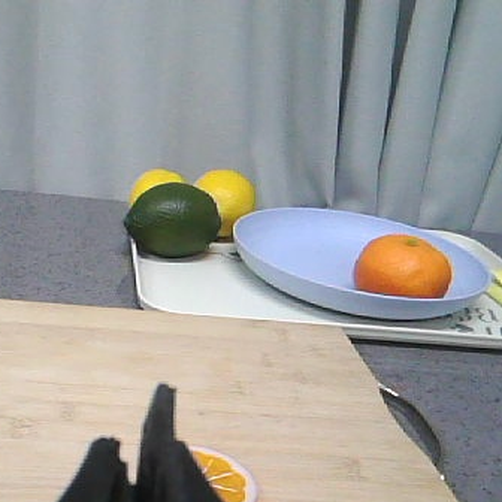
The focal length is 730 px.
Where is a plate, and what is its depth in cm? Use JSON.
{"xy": [302, 250], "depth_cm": 73.7}
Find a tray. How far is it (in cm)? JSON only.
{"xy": [209, 284], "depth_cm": 63.7}
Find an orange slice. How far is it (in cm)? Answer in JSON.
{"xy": [232, 481], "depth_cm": 36.1}
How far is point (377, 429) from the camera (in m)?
0.43
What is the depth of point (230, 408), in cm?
42.8
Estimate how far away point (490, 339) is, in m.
0.58
